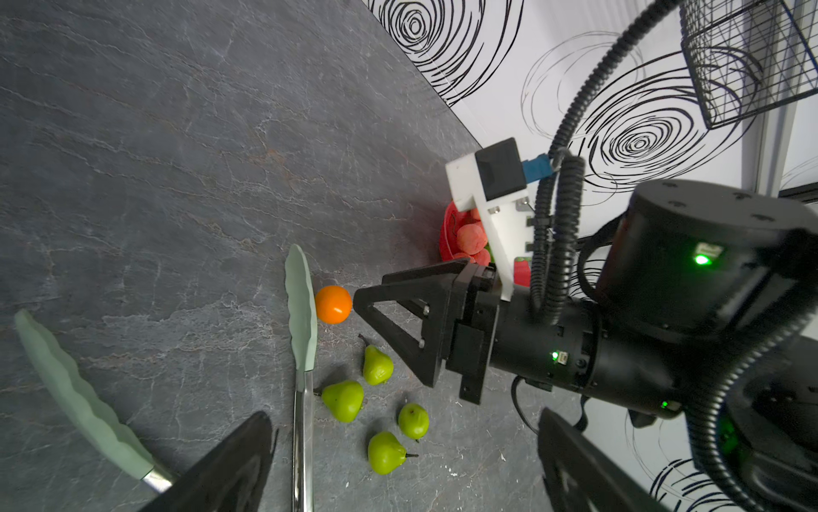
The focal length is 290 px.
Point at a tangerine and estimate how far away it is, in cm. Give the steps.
Position in the image: (333, 304)
Opposite edges: (331, 285), (336, 323)
Apparent span = sqrt((336 - 331)**2 + (323 - 285)**2) = 38 px
Real span ~ 3.1 cm
Distance = focal length * real span / apparent span = 290 * 3.1 / 38 = 23.7 cm
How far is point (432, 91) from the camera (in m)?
0.487
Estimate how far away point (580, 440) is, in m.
0.076
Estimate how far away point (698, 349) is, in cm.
14.2
